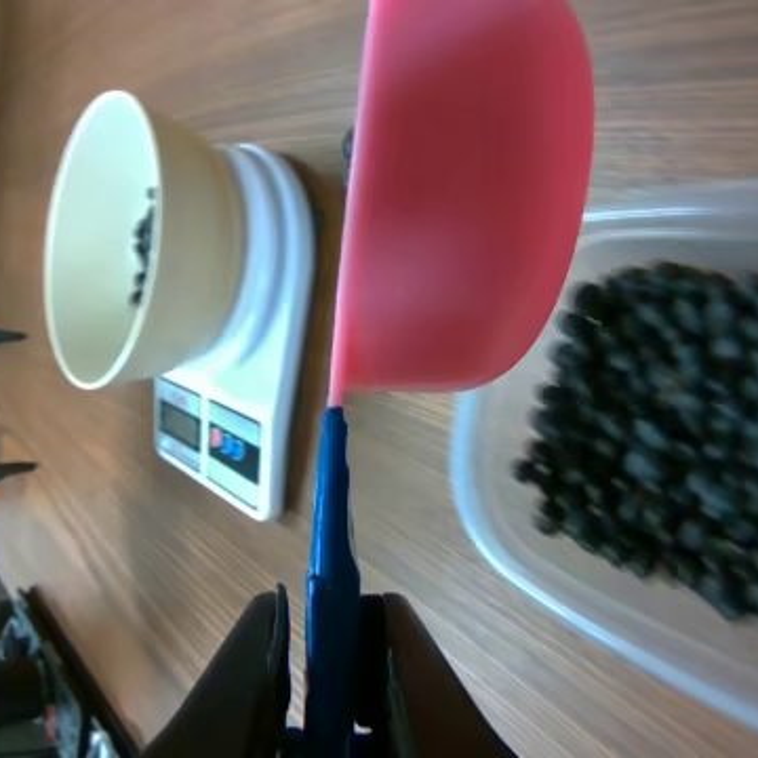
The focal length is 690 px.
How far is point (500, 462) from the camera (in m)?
0.222
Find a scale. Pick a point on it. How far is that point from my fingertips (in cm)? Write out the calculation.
Where the fingertips would meet: at (332, 628), depth ≈ 9.5 cm
Scale: at (222, 396), depth ≈ 43.0 cm
Forward = object depth − fingertip depth = 43.0 − 9.5 = 33.5 cm
Right of the fingertips ≈ -7.0 cm
Down from the fingertips ≈ -2.3 cm
Distance = √(forward² + right² + down²) = √(33.5² + (-7.0)² + (-2.3)²) = 34.3 cm
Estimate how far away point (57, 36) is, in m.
0.785
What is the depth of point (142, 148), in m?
0.430
